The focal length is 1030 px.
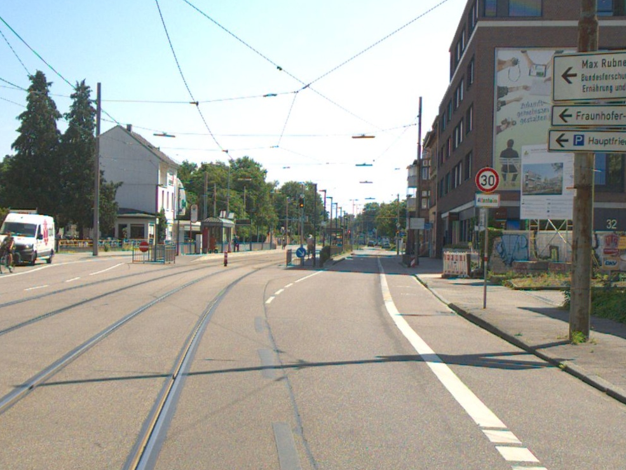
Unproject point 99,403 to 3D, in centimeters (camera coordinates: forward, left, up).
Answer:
(939, 195, -147)

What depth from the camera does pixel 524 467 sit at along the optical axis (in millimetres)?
7174

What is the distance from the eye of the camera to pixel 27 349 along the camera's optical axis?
45.2 feet

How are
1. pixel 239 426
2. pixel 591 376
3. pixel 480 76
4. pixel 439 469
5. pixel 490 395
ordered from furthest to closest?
pixel 480 76
pixel 591 376
pixel 490 395
pixel 239 426
pixel 439 469

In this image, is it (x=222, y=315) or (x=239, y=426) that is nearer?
(x=239, y=426)

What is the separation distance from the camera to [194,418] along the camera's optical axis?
873 cm

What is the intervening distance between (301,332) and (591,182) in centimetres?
4876

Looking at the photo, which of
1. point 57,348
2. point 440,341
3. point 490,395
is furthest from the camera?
point 440,341

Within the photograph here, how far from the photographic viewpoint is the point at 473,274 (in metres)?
46.9

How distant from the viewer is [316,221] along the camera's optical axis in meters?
61.1

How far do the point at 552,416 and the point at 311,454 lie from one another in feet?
10.2

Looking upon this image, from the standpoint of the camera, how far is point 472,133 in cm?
6482

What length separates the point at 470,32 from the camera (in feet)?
231

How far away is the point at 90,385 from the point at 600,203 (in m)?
55.4

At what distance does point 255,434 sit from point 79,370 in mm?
4334

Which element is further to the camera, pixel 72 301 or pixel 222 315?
pixel 72 301

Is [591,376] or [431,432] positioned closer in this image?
[431,432]

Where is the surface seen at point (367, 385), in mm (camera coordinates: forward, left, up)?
(11121, -590, -1556)

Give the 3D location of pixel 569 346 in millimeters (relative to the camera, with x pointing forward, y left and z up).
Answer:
(15551, -3903, -1614)

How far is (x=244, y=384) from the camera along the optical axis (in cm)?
1105

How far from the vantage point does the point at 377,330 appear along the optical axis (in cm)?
1856

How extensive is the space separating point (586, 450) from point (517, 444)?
534 millimetres

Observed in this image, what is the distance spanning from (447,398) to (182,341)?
242 inches
